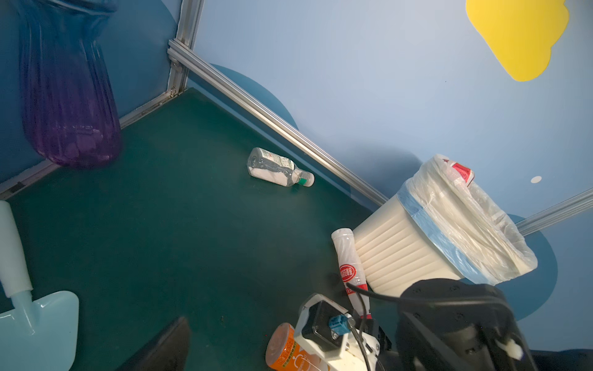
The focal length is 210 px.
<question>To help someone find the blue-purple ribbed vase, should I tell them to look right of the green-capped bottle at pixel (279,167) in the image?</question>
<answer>no</answer>
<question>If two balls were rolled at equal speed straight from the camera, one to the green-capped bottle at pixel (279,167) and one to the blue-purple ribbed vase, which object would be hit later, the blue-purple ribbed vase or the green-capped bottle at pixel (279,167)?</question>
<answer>the green-capped bottle</answer>
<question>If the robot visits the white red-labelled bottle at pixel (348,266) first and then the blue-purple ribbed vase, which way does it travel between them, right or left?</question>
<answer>left</answer>
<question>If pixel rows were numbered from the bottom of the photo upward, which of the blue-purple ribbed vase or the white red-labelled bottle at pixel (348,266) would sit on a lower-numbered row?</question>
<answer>the white red-labelled bottle</answer>
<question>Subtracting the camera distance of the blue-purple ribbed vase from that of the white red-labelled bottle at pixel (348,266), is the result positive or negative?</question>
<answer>positive</answer>
